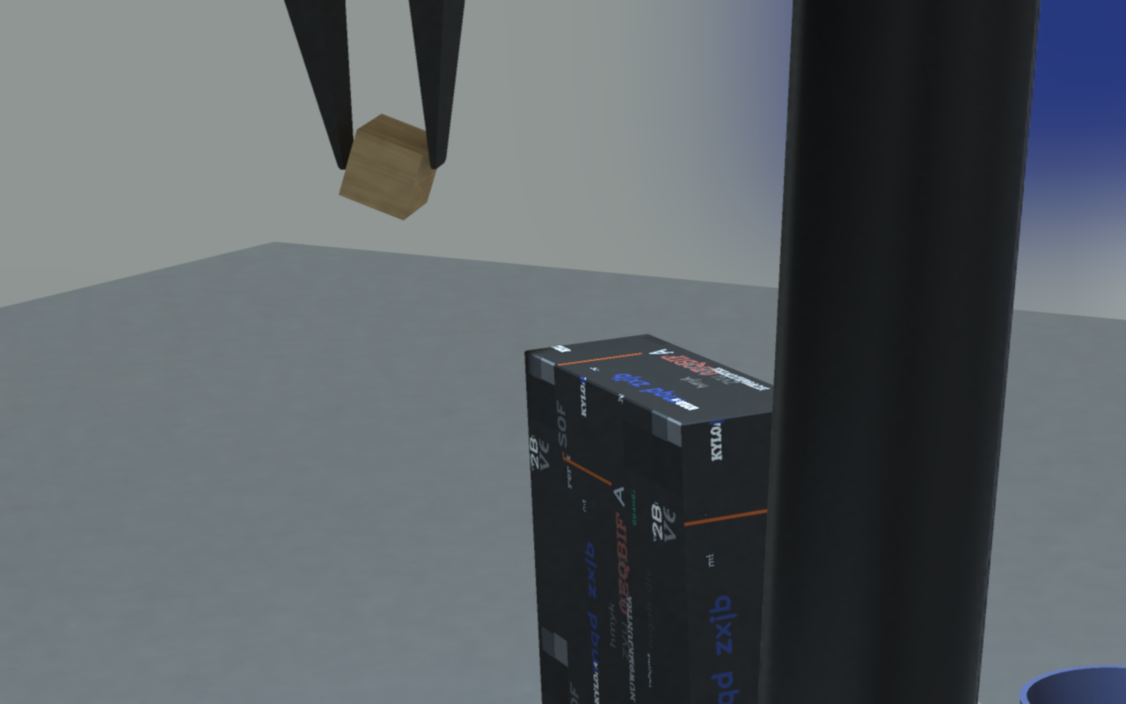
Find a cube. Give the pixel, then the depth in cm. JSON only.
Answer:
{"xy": [389, 167], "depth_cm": 111.7}

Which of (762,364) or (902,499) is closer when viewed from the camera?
(902,499)

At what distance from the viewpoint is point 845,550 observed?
612 millimetres

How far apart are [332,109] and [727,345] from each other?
4.66m

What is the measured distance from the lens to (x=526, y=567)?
4183 millimetres

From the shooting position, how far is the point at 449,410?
526.7cm

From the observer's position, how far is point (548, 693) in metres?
1.22

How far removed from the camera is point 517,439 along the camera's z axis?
5.01 meters

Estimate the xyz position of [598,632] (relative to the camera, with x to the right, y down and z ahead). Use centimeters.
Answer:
(1.6, 12.6, 115.5)

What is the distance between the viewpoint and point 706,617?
1.07 metres

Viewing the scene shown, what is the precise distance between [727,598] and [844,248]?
1.644 feet

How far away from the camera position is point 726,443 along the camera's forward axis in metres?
1.05

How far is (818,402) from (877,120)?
0.236 ft

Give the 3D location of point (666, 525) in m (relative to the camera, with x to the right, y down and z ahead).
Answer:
(0.043, 0.072, 1.071)

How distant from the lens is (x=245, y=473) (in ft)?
15.91

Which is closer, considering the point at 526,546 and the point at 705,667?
the point at 705,667

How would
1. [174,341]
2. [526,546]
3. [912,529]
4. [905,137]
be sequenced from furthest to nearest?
[174,341] > [526,546] > [912,529] > [905,137]

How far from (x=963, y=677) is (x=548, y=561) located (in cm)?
57.8
